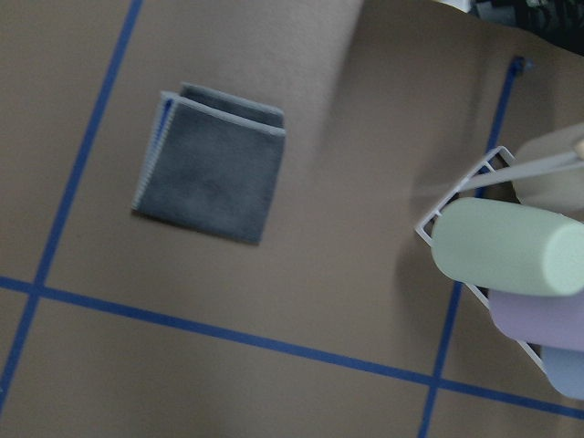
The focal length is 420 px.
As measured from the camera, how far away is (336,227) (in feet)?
1.406

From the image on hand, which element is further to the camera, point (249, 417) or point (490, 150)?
point (490, 150)

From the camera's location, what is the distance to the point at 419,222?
44.2 cm

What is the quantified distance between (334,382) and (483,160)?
279 mm

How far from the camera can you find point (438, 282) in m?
0.442

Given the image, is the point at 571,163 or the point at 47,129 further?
the point at 47,129

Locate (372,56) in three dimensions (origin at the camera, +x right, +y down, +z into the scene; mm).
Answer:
(84, -171, 445)

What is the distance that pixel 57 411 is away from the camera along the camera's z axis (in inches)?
14.95

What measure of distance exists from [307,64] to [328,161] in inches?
4.06

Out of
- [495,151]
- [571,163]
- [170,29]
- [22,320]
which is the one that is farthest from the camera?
[495,151]

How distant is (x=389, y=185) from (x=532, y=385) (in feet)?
0.870

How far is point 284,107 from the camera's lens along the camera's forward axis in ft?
1.402

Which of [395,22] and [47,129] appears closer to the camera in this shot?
[47,129]

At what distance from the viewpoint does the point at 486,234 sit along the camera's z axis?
12.72 inches

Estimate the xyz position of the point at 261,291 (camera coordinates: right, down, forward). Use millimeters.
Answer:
(-31, 72, 414)

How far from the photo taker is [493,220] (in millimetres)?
325

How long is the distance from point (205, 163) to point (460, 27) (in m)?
0.316

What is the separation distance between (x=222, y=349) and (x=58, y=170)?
0.746ft

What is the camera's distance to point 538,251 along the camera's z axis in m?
0.286

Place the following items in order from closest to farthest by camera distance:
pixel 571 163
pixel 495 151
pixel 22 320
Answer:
pixel 571 163
pixel 22 320
pixel 495 151

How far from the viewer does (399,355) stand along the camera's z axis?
0.431m

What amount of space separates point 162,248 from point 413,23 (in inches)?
13.90

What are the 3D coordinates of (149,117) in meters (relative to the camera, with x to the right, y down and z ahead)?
(-0.139, -0.097, 0.407)
